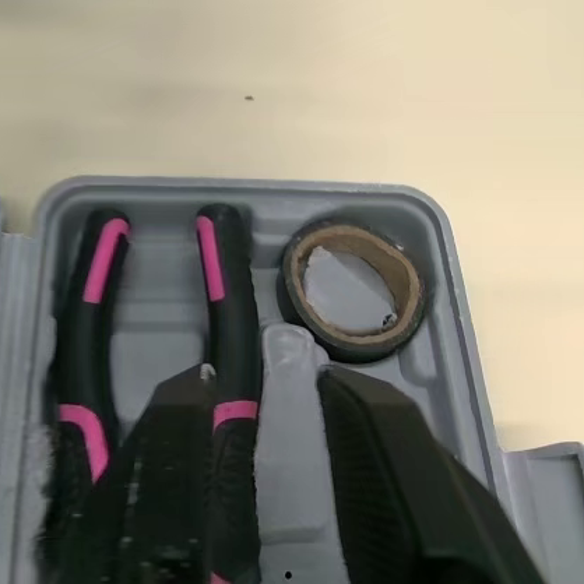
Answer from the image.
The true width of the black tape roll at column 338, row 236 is 1.7 in.
